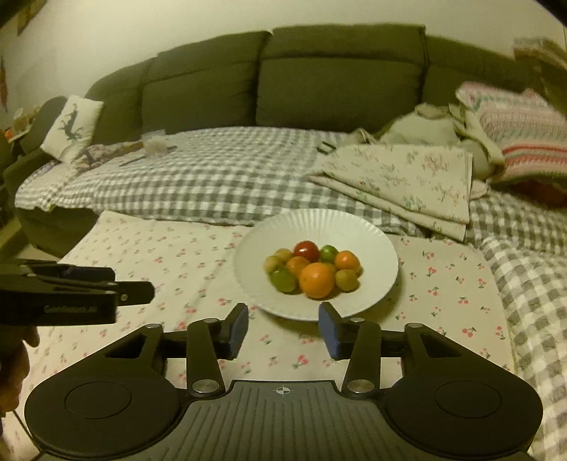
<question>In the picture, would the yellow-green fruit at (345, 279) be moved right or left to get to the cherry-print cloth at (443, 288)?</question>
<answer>Right.</answer>
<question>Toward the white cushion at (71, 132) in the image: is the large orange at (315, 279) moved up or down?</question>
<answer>Up.</answer>
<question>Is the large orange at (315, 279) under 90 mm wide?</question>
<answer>Yes.</answer>
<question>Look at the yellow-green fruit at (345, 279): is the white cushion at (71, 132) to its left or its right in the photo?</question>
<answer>Left.</answer>
